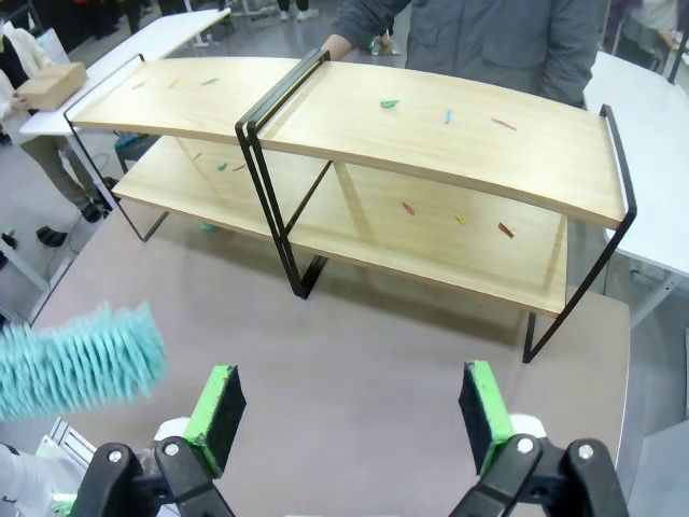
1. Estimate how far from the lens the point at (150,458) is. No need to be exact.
8 centimetres
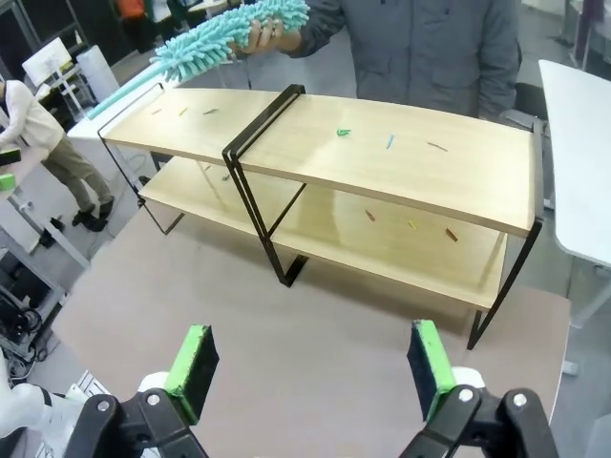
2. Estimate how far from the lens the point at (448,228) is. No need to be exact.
55 centimetres
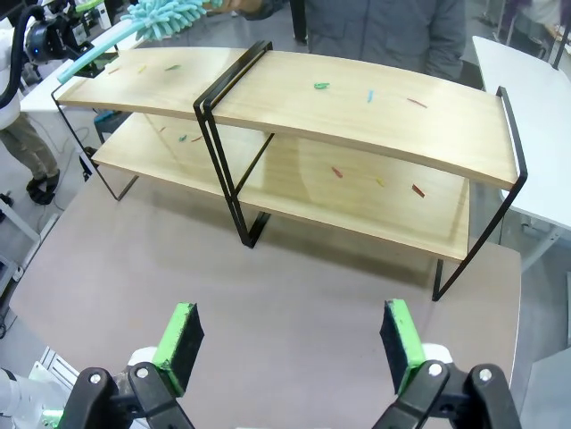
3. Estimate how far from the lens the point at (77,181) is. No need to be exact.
209 centimetres
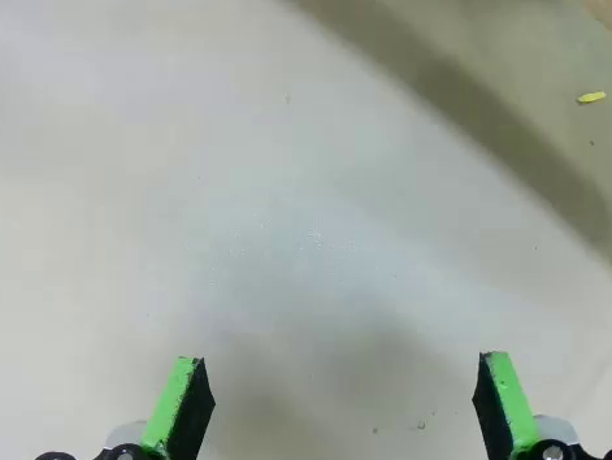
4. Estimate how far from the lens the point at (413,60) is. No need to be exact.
26 centimetres
